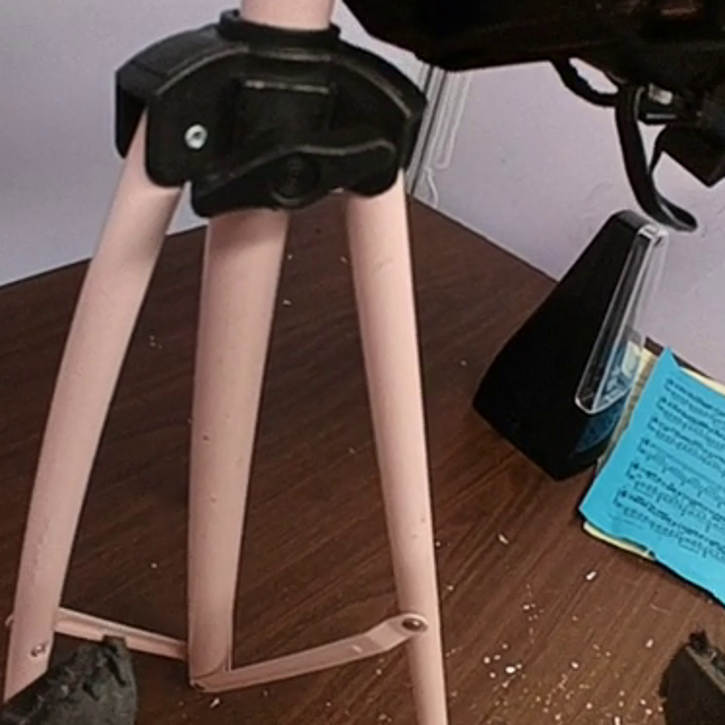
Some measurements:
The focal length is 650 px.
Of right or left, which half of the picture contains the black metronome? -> Right
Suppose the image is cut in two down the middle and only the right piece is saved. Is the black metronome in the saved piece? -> Yes
